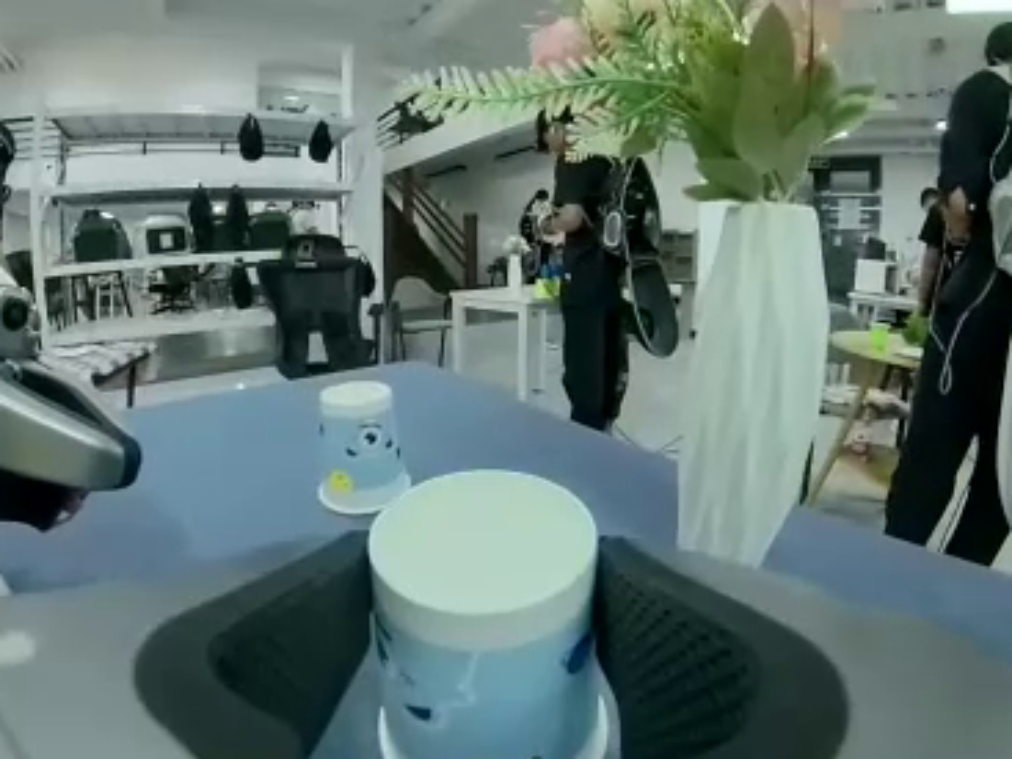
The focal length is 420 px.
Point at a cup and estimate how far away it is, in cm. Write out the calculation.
Position in the image: (362, 448)
Endpoints: (321, 448), (401, 448)
Apparent size = 401 - 321 = 80 px
Real size ≈ 5.9 cm
Depth = focal length × real size / apparent size = 420 × 5.9 / 80 = 31.0 cm
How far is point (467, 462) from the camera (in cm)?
37.2
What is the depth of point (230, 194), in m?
2.105
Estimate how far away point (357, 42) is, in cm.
282.6
